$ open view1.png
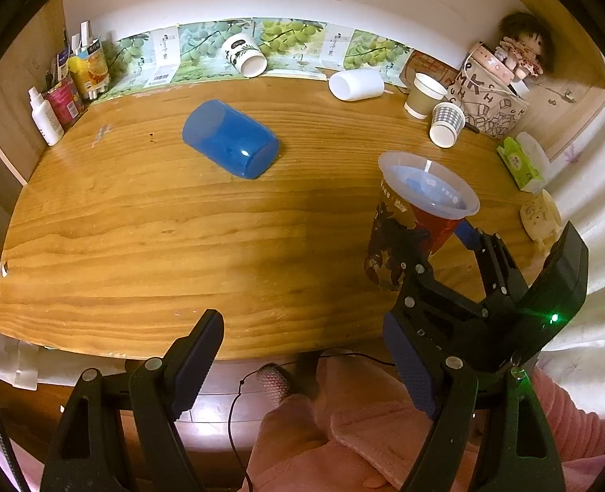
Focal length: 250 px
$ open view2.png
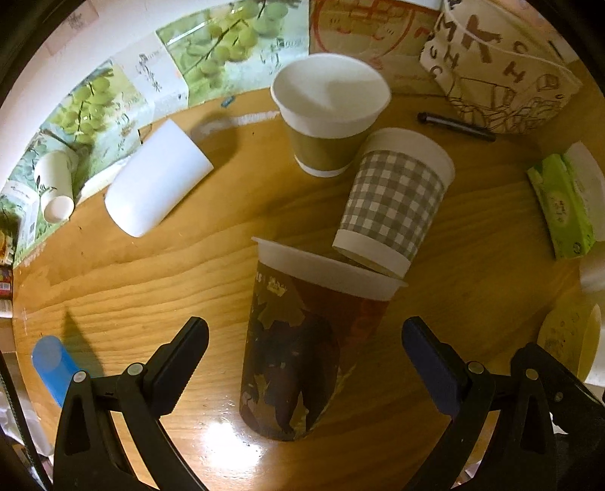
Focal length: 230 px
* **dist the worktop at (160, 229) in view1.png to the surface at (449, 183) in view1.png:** 287 mm
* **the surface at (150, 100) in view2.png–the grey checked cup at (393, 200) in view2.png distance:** 307 mm
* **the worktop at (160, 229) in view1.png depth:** 234 mm
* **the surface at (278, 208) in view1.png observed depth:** 268 mm
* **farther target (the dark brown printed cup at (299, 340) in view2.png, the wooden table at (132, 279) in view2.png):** the wooden table
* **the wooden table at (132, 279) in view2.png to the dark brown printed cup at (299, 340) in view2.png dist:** 181 mm
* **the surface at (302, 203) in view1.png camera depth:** 277 mm
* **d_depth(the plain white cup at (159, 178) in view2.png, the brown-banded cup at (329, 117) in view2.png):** 32 mm
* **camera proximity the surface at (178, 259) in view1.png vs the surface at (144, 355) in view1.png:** the surface at (144, 355) in view1.png
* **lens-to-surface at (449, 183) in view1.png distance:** 179 mm
